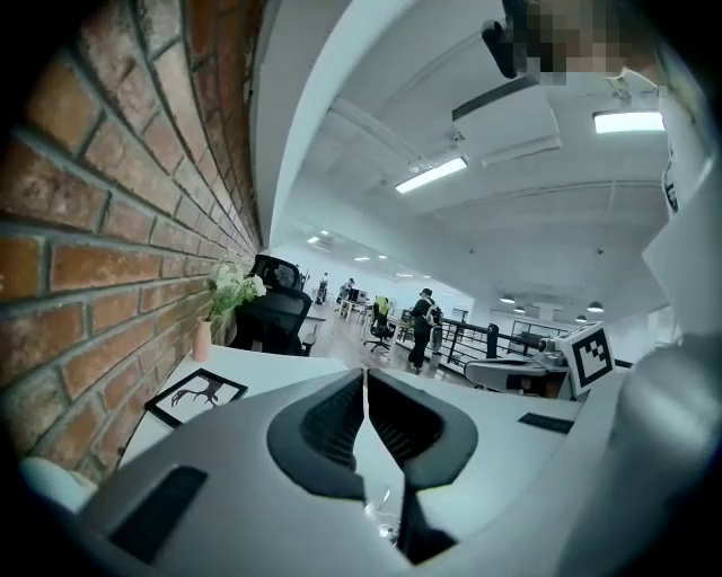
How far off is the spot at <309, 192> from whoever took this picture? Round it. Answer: 256 cm.
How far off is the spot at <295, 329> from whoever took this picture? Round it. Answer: 96 cm.
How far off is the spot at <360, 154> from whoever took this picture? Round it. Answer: 204 cm.
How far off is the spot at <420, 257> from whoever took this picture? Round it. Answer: 384 cm.
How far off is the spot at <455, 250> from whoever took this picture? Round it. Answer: 406 cm.
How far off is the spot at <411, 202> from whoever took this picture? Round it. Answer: 308 cm.
